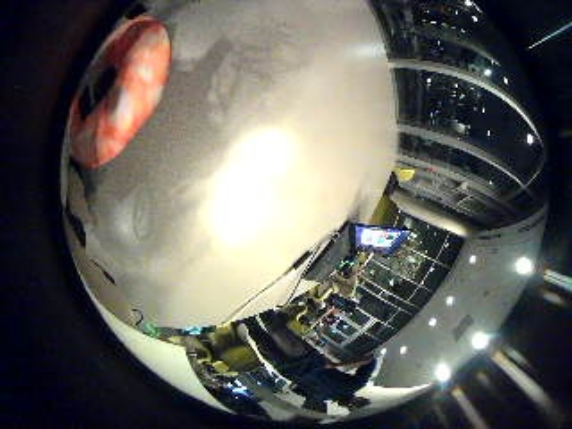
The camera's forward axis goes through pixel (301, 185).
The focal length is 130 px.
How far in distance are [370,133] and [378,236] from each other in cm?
38.7

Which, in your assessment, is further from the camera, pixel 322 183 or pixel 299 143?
pixel 322 183

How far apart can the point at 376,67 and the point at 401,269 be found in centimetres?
617.8

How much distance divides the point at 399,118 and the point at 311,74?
2969 millimetres

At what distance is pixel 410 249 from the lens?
384.6cm

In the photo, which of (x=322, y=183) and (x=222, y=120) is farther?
(x=322, y=183)

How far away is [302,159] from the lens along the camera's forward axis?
0.676 feet

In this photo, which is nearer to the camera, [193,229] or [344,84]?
[193,229]

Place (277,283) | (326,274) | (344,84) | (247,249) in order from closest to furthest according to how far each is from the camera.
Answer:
(247,249), (344,84), (277,283), (326,274)

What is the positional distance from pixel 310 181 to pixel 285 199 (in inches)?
2.25

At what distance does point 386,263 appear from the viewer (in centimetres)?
413.4

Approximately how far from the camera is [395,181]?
1.755 meters

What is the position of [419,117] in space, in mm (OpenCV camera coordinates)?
(3040, -1629, 2627)

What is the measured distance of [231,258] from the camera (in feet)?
0.544

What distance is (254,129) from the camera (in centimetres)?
13.6

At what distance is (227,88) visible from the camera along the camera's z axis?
100 mm

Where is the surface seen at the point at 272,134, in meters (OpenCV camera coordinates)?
(-0.037, -0.052, 0.154)

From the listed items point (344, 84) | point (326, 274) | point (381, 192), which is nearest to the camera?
point (344, 84)

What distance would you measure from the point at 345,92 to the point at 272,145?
7.23 inches

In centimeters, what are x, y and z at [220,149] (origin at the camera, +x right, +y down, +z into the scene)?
(-8.2, -2.9, 11.8)

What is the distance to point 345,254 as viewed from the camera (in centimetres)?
66.3

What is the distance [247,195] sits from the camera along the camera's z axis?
0.157m

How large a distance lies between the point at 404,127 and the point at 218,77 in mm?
2768
